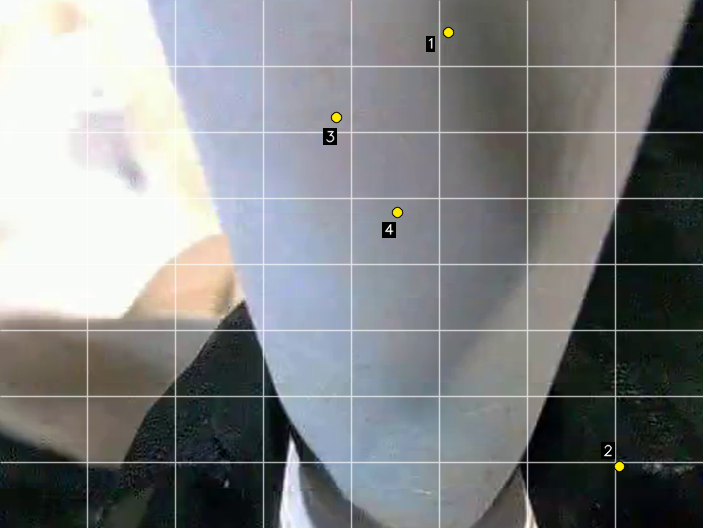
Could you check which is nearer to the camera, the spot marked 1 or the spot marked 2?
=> Between the spot marked 1 and the spot marked 2, the one closer to the camera is the spot marked 1.
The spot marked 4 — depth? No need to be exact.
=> The estimated depth of the spot marked 4 from the camera is 5 cm.
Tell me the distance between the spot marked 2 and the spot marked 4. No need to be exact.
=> The direct distance between the spot marked 2 and the spot marked 4 works out to 5 cm.
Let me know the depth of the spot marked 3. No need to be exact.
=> The spot marked 3 is at a depth of 5 cm.
